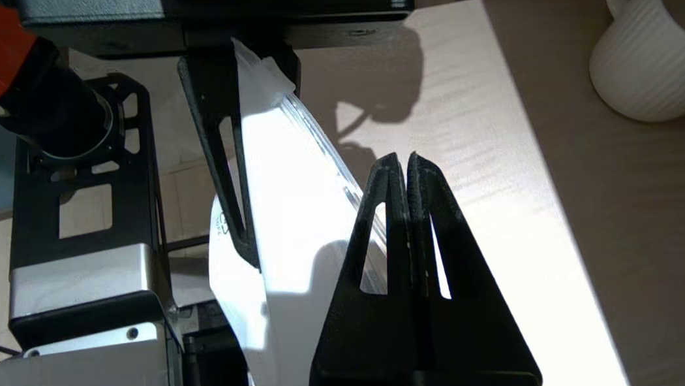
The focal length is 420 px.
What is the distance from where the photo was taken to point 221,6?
118 mm

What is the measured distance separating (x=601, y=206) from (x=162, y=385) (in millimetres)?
430

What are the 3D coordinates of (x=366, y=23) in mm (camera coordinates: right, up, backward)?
(8, 53, -129)

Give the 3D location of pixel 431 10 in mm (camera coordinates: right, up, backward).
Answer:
(81, 166, -374)

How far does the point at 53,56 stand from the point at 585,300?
1.636 ft

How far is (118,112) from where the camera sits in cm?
50.8

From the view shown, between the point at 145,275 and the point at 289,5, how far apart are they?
410 mm

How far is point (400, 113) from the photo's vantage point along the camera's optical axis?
13.51 inches

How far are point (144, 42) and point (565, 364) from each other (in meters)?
0.301

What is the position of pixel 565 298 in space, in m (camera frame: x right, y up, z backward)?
(0.157, -0.074, -0.287)

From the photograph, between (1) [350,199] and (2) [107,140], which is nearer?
(1) [350,199]

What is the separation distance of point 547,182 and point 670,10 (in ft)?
0.460

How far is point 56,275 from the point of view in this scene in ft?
1.497

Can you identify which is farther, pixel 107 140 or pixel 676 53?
pixel 107 140

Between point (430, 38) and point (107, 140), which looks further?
point (107, 140)

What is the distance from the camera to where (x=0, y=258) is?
1.145m

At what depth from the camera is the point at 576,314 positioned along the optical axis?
28.3 cm

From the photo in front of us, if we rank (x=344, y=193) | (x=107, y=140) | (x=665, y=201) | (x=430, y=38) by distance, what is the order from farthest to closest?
1. (x=107, y=140)
2. (x=430, y=38)
3. (x=665, y=201)
4. (x=344, y=193)

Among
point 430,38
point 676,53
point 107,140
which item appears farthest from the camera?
point 107,140

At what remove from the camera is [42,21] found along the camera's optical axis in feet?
0.368

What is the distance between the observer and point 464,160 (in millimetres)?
325

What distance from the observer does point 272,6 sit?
4.72 inches
